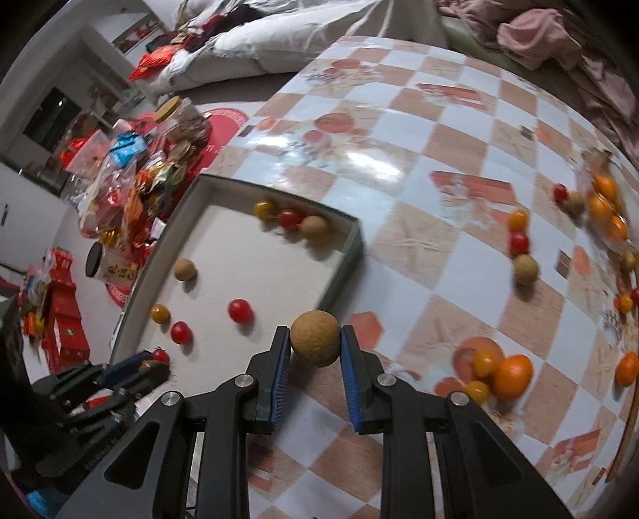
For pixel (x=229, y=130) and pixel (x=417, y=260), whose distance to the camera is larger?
pixel (x=229, y=130)
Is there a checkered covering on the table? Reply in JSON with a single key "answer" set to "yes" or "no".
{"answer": "yes"}
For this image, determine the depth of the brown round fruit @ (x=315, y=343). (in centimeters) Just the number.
10.8
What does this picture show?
A robot gripper holds a round brown object above a table with a checkered cover, where small red, orange and brown produce lies on and around a grey-rimmed tray.
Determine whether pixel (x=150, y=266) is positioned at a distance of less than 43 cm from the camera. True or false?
True.
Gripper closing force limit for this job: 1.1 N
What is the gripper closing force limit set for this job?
The gripper closing force limit is 1.1 N.
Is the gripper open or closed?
The gripper is partly open, with its fingers apart around a round brown object.
